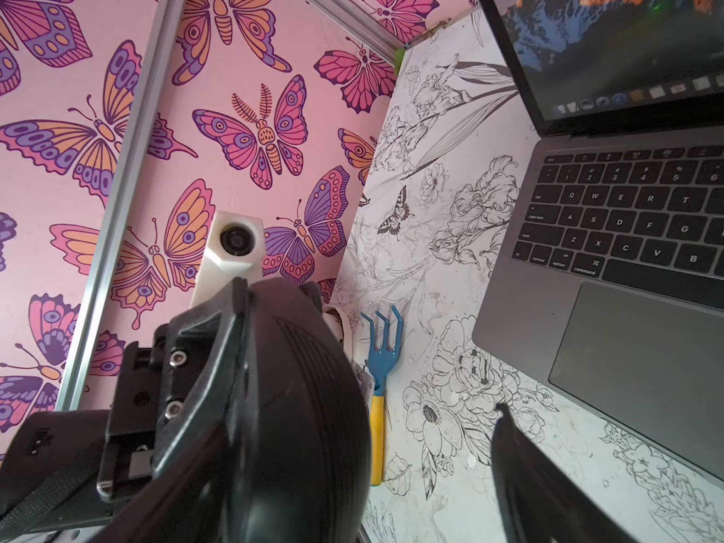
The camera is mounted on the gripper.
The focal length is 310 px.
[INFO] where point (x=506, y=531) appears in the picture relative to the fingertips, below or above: below
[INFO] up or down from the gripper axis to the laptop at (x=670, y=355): down
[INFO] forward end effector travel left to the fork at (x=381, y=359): 28 centimetres
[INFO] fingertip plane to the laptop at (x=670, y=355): 10 centimetres
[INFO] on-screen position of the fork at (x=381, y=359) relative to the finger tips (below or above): above
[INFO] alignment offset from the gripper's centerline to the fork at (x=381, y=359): right 3 centimetres / down 23 centimetres
